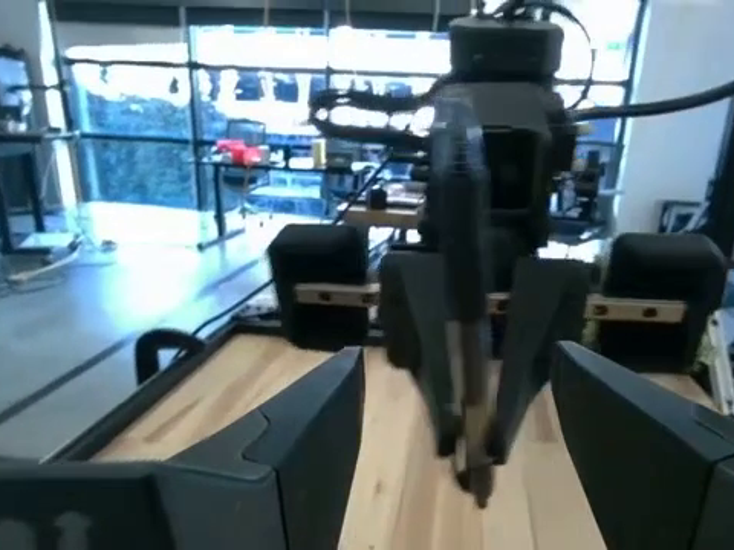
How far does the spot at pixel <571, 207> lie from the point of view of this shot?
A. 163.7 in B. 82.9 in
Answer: B
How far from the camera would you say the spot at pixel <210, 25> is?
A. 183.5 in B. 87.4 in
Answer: A
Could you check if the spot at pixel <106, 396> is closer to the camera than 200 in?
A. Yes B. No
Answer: A
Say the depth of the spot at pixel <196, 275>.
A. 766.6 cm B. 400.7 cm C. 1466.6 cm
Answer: B
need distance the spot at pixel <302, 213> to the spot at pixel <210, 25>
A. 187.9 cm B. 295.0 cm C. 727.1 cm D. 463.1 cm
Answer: A
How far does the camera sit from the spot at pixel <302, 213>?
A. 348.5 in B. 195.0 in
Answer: B
